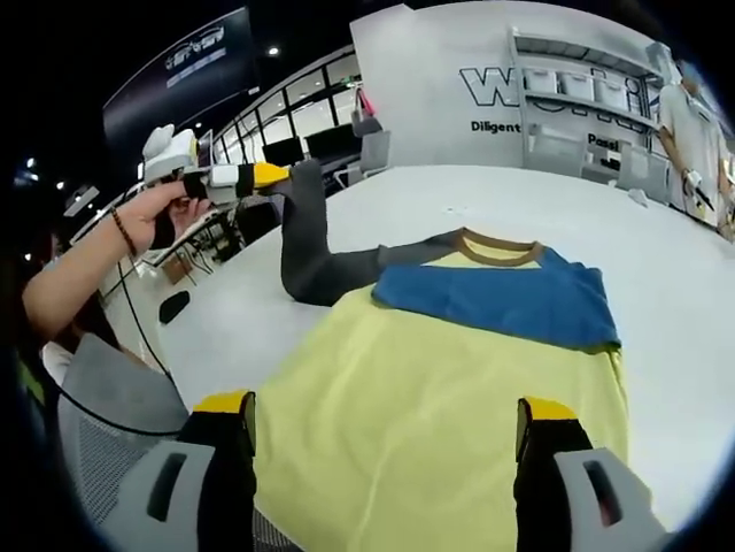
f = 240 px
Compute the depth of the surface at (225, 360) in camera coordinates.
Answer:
about 266mm
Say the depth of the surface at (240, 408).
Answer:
about 79mm
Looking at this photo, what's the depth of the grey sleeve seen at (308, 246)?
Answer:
about 310mm
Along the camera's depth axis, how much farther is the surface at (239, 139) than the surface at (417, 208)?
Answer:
about 3594mm
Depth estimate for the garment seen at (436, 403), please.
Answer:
about 181mm
